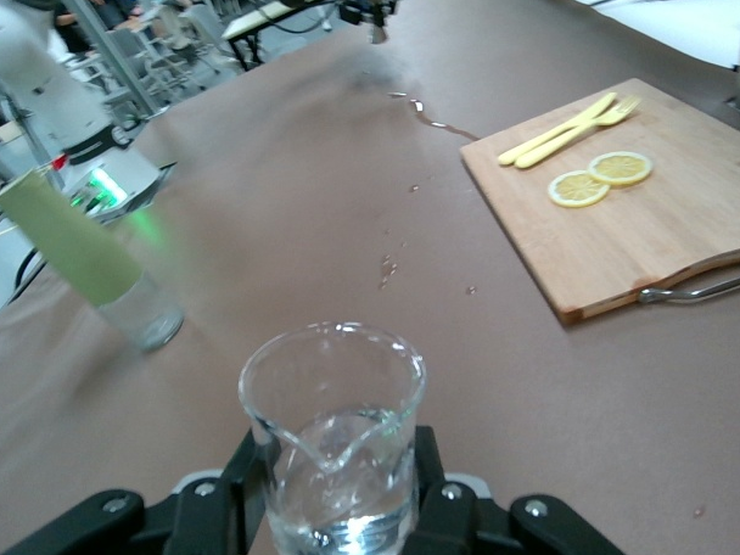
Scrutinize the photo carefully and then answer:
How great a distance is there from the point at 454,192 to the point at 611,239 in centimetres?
21.9

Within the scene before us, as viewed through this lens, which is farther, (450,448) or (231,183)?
(231,183)

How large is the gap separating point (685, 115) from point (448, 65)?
1.692 ft

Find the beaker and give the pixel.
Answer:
(336,437)

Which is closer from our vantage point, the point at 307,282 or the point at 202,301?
the point at 307,282

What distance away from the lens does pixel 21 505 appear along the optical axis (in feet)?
1.565

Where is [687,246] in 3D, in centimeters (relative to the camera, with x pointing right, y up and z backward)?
(25.8, 2.5, -37.6)

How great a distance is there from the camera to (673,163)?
45.2cm

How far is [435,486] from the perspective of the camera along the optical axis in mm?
119

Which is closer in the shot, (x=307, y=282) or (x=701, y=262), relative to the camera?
(x=701, y=262)

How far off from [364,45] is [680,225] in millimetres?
1069

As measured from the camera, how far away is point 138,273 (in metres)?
0.562

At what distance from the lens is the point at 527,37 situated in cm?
86.5

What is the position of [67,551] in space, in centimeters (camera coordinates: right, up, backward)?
(-6.0, -5.5, -9.4)

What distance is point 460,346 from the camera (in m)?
0.412

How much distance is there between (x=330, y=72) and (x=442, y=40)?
0.303 m

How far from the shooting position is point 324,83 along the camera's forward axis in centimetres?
114.2

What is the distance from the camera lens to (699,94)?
0.541 m
